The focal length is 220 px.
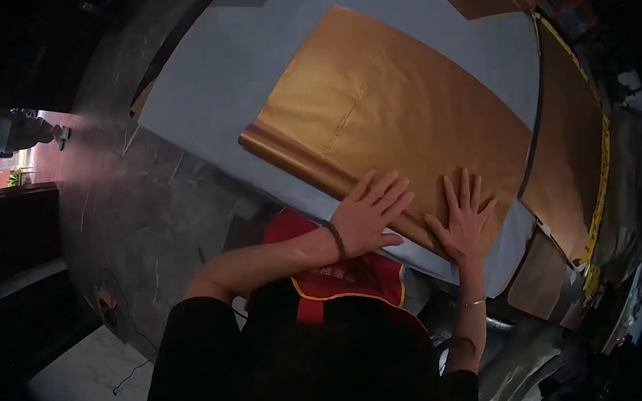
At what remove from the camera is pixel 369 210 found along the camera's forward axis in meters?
0.315

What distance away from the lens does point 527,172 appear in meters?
0.320

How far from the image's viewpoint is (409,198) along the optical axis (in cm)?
32.6

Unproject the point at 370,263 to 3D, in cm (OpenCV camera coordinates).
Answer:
(10.5, 13.2, 44.9)

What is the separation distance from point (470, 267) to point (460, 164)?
0.595 feet

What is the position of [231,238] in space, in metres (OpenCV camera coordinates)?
(-0.264, 0.110, 0.612)

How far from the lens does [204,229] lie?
94.4cm

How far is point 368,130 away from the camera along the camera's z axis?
344 mm

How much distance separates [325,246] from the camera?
0.967ft

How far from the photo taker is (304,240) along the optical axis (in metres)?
0.296

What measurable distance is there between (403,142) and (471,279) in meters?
0.261

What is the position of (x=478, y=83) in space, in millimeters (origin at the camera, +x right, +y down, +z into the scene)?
(307, -234, 312)

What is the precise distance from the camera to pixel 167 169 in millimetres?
890

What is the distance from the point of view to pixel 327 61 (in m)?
0.332
